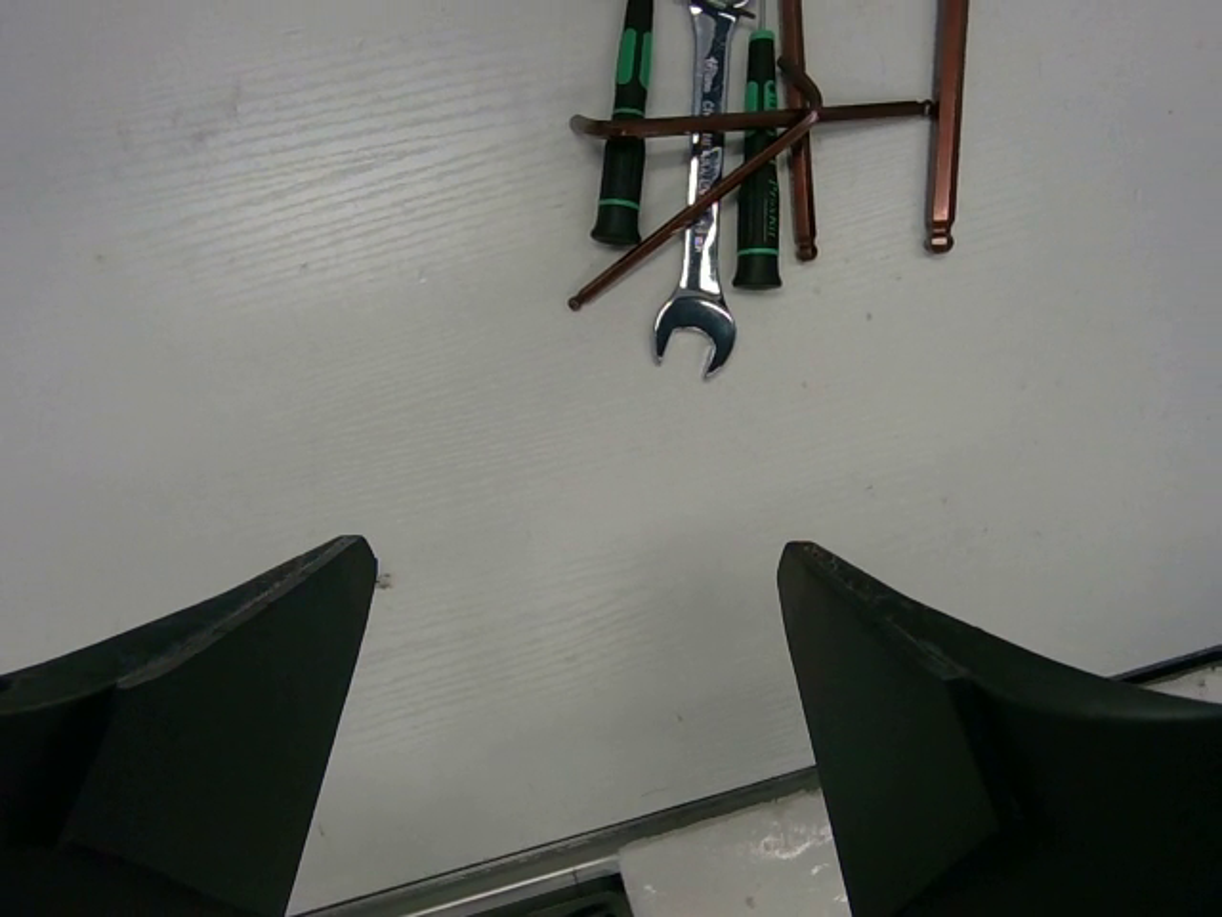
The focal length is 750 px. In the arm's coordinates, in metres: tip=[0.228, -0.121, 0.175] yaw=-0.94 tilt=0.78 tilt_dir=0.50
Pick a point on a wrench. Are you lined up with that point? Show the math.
Wrench: at (694, 306)
Going straight down, the gripper lands at: (544, 469)
Error right in the image ≈ 0.061 m
Error up in the image ≈ 0.066 m
Image right, in the arm's axes = (cos(yaw), sin(yaw)) = (cos(-0.94), sin(-0.94)) = (0.590, -0.808)
Image up, in the arm's axes = (-sin(yaw), cos(yaw)) = (0.808, 0.590)
Move = error right × image right + error up × image up = 0.061 × (0.590, -0.808) + 0.066 × (0.808, 0.590) = (0.089, -0.010) m
Target = tip + move = (0.228, -0.121) + (0.089, -0.010) = (0.317, -0.131) m
Length of the move = √(0.089² + (-0.010)²) = 0.090 m
Lined up (within 0.02 m)? 0.090 ≥ 0.02, so no
